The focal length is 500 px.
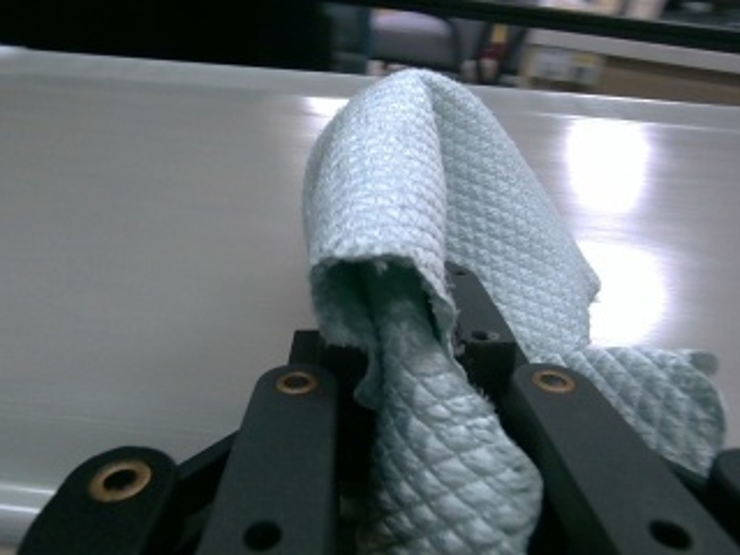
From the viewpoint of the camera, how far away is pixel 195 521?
62 mm

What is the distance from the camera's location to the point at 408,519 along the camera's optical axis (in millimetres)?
67

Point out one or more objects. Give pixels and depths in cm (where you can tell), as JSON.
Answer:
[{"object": "cloth", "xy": [422, 243], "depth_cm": 7.8}, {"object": "grey shelf", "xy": [75, 232]}]

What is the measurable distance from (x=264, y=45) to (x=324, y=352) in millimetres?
1503

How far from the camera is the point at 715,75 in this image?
4.308ft

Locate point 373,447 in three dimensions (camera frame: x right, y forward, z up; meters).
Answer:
(0.000, 0.076, -0.026)

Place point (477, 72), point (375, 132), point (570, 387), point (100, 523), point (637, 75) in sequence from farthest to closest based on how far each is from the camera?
point (477, 72)
point (637, 75)
point (375, 132)
point (570, 387)
point (100, 523)

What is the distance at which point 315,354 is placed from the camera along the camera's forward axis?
3.37 inches

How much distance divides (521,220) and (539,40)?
1463 mm

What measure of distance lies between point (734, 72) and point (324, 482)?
5.391ft

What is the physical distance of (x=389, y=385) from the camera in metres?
0.077

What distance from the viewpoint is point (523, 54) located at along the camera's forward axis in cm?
142.5

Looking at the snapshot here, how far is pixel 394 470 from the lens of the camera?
0.071 metres

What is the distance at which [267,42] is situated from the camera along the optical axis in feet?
4.578

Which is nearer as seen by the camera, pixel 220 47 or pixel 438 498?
pixel 438 498

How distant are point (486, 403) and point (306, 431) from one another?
0.027 m

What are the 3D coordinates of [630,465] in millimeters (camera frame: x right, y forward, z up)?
(30, 58, -22)
